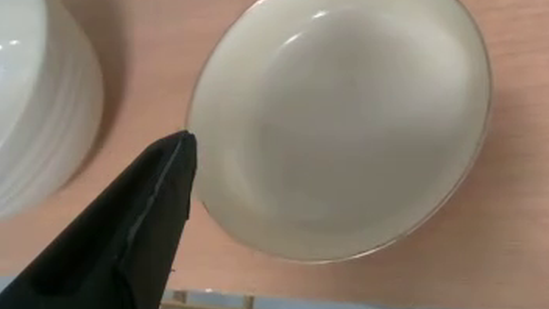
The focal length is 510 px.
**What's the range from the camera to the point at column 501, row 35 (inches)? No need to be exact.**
10 in.

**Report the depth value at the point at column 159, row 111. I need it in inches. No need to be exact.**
13 in.

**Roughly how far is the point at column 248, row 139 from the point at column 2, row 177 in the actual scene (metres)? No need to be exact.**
0.11 m.

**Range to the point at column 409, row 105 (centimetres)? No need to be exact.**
25 cm.

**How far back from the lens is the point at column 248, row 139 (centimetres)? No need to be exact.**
29 cm.

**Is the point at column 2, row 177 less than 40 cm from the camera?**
Yes.

